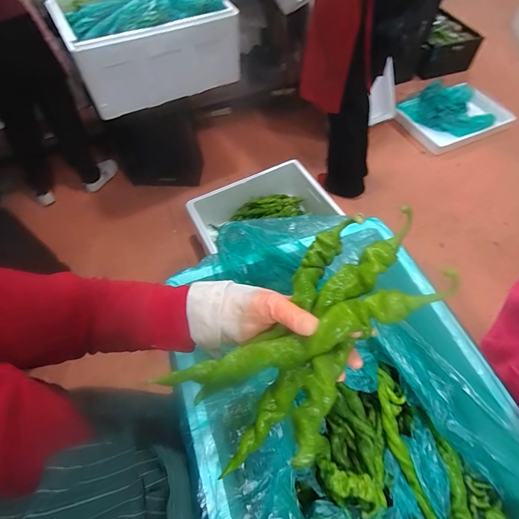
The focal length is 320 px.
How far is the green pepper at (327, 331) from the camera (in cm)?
31.9
